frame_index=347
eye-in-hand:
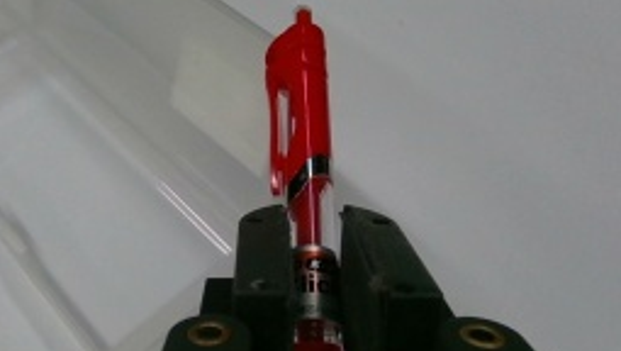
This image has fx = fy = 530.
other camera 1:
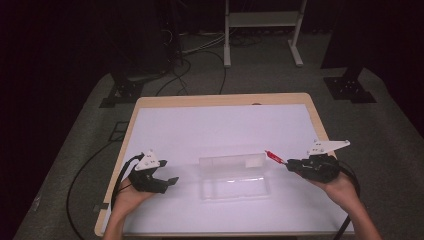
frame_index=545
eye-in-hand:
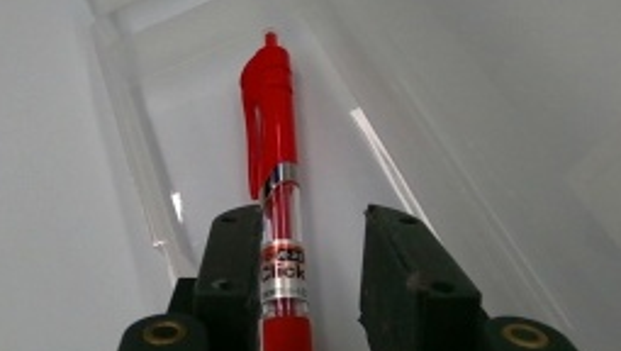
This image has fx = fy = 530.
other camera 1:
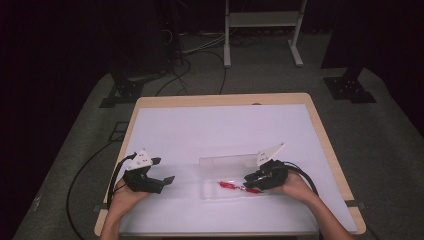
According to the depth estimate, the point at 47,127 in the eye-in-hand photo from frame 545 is 178 millimetres from the camera.
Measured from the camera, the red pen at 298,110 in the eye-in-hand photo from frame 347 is 109 millimetres away.
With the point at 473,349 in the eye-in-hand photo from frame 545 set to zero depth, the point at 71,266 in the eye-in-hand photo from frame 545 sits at 78 millimetres.
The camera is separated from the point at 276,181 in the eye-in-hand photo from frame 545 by 142 millimetres.
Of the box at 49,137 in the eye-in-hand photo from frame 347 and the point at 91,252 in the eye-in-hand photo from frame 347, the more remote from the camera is the box at 49,137 in the eye-in-hand photo from frame 347.
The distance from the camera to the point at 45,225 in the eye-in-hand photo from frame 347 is 221 millimetres.
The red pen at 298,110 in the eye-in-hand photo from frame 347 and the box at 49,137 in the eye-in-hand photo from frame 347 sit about 189 millimetres from each other.
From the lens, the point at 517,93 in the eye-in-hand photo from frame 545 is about 161 millimetres away.
